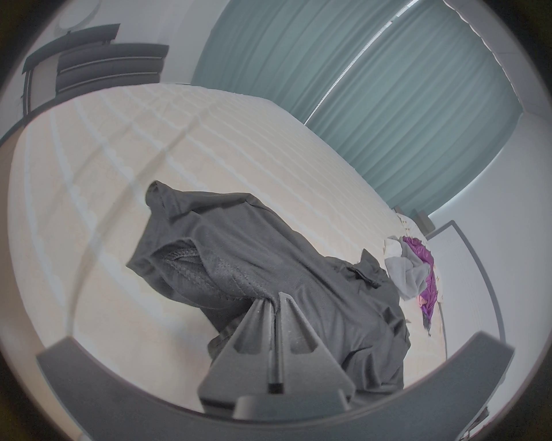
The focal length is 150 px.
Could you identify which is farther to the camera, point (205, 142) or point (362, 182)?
point (362, 182)

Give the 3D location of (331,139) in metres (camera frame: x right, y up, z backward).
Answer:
(0.536, 0.777, -1.275)

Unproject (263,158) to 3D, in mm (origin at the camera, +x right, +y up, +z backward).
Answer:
(-31, 154, -354)

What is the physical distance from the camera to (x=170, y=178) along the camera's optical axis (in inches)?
7.22

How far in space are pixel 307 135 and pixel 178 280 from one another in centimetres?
95.9

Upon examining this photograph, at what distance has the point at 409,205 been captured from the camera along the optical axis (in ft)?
4.344

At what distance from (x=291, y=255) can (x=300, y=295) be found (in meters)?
0.057

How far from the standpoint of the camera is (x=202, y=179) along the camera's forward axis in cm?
21.6

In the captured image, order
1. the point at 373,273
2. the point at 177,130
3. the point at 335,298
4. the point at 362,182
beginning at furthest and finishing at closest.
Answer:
1. the point at 362,182
2. the point at 373,273
3. the point at 177,130
4. the point at 335,298

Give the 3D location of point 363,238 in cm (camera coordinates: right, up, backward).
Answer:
(26.7, -5.7, -41.2)

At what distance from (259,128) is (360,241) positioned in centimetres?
48.9

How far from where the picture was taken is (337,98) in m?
1.046

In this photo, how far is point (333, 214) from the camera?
1.261ft

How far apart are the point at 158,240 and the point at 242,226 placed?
0.105 meters

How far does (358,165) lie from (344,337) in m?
1.527

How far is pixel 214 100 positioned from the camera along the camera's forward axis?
0.442 metres

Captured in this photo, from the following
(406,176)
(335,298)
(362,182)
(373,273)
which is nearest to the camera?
(335,298)

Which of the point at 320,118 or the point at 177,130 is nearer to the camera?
the point at 177,130

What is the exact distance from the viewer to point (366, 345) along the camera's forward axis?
177mm

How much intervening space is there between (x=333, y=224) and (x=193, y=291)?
1.060 feet

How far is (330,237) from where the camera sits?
12.34 inches

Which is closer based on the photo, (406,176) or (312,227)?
(312,227)

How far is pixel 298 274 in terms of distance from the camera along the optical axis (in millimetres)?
200
